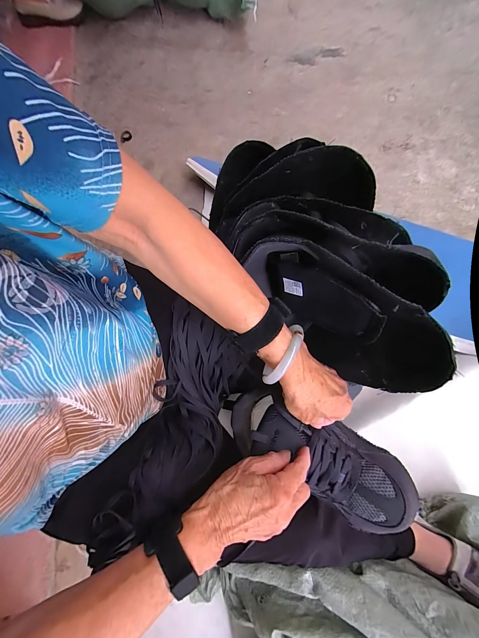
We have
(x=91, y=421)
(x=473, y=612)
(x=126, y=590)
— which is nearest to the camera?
(x=126, y=590)

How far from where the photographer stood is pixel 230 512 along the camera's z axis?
24.7 centimetres

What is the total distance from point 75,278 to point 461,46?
1.497m

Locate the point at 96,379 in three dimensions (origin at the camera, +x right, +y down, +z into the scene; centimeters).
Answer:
(-15.0, 6.3, 27.3)

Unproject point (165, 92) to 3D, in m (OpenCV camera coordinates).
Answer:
(-0.261, -0.794, 0.906)

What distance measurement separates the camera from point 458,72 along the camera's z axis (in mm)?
907

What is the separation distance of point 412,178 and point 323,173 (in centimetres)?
77.0

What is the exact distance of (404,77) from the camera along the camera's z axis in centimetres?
90.8

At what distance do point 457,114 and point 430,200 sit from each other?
1.221 feet

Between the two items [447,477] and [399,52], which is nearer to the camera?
[447,477]

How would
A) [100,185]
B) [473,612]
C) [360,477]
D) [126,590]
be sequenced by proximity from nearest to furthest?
[100,185] → [126,590] → [360,477] → [473,612]

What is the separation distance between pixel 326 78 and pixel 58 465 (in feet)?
4.141

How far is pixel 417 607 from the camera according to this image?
0.433 meters

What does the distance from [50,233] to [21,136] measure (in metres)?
0.070

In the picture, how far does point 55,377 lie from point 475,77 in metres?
1.476

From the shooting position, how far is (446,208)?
805 millimetres

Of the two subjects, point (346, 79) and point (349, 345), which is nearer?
point (349, 345)

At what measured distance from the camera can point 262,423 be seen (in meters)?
0.354

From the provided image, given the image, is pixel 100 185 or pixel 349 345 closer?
pixel 100 185

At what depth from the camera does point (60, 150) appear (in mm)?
139

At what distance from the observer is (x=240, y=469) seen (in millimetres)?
276

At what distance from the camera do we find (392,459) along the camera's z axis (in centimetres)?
33.3

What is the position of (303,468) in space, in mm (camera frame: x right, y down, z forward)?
(70, 165, 285)
